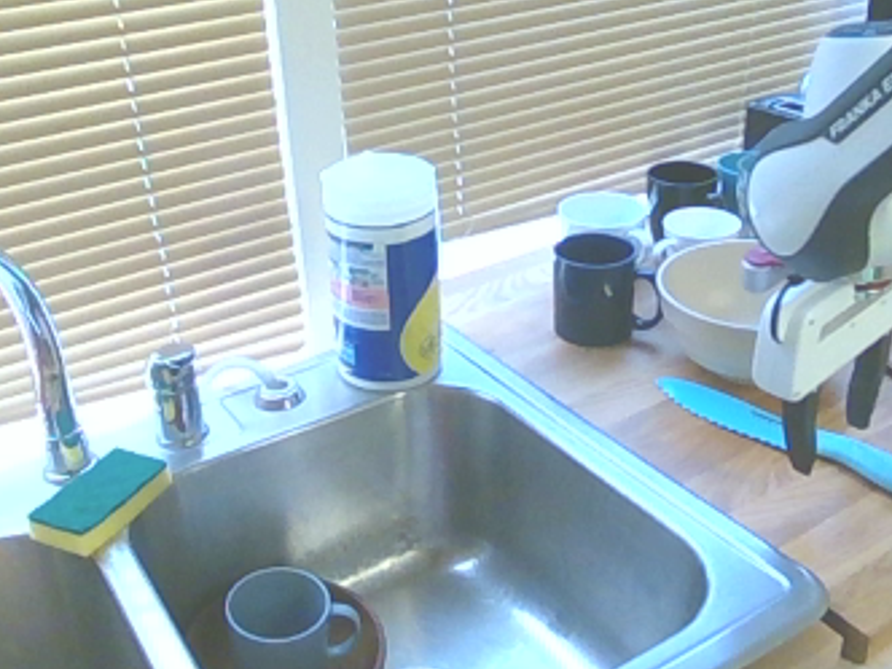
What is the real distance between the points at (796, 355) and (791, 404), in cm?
7.8
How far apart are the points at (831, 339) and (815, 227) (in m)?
0.190
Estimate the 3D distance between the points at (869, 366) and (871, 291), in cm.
11.6
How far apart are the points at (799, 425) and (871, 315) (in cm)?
9.9
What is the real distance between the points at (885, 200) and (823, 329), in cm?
19.9
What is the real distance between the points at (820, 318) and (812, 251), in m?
0.146
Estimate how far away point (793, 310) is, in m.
0.735
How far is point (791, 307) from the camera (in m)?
0.737
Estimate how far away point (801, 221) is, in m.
0.617
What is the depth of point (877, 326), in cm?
81.1
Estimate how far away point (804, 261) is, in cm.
62.9
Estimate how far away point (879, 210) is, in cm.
59.4
